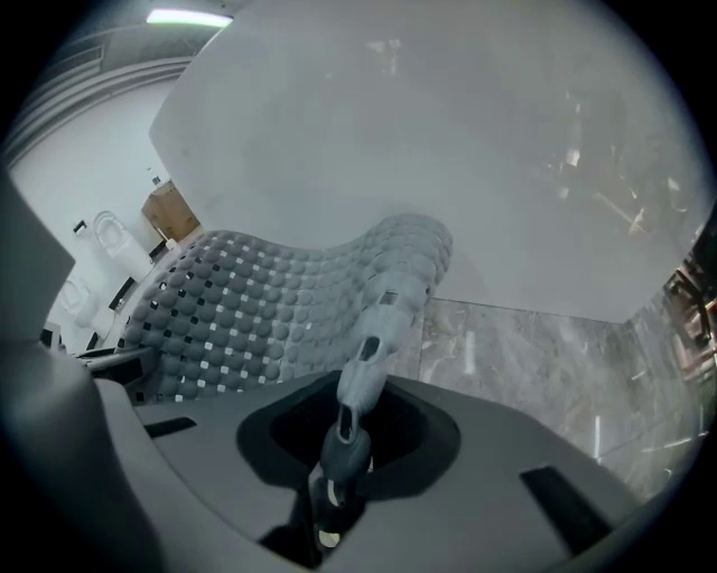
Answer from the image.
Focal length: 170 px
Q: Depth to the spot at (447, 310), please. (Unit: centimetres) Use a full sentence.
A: From where the picture was taken, the spot at (447, 310) is about 33 cm away.
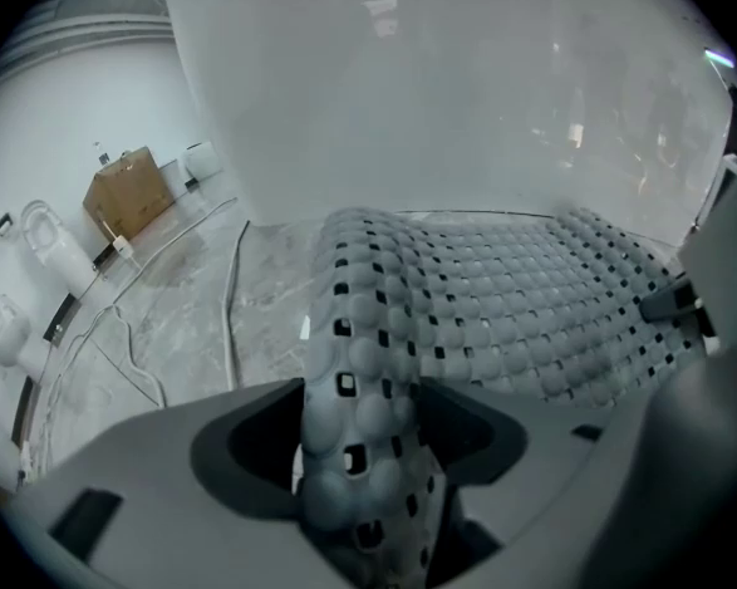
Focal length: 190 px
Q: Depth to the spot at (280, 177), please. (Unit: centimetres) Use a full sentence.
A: From where the picture was taken, the spot at (280, 177) is about 27 cm away.
